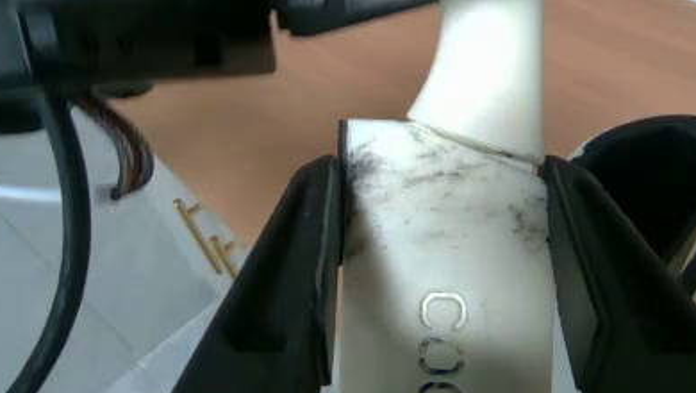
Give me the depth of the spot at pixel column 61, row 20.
I'd say 12.5 centimetres.
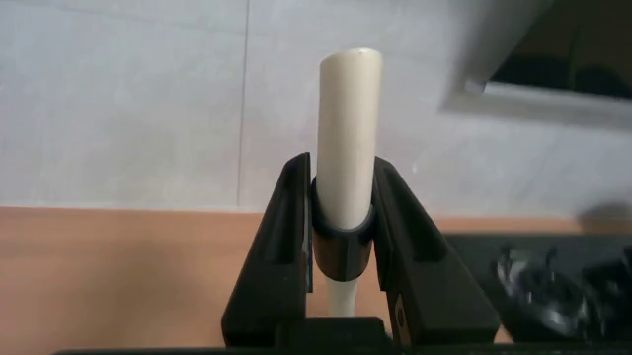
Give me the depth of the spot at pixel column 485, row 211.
I'd say 96.4 centimetres.
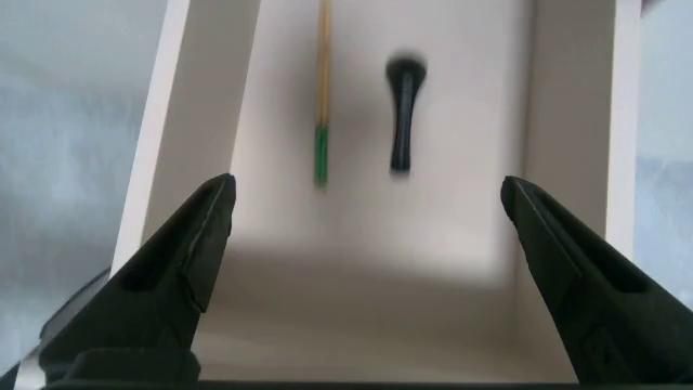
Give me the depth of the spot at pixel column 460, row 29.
I'd say 38.6 centimetres.
